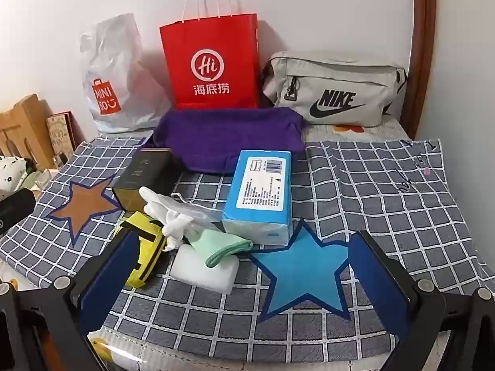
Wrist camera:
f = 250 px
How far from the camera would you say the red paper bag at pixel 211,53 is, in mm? About 555 mm.
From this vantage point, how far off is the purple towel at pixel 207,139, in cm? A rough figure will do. About 57 cm.
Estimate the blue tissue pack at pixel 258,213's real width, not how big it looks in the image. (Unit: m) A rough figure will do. About 0.09 m.
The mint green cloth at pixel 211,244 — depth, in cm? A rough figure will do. About 29 cm.
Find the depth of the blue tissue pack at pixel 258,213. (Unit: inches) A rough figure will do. About 13 in.
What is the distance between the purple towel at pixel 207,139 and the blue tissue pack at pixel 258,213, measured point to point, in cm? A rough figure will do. About 29 cm.
